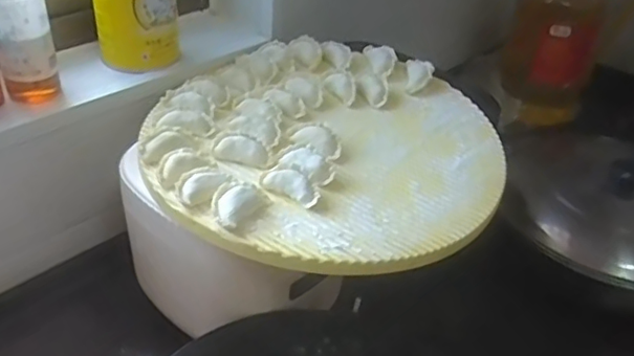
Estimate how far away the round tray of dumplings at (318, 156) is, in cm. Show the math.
Opposite edges: (138, 133), (505, 179)
Physical span ≈ 40.8 cm
Span in the image = √((505 - 138)² + (179 - 133)²) = 370 px
Focal length ≈ 610 px
Depth = focal length · physical span / span in the image = 610 · 40.8 / 370 = 67.3 cm
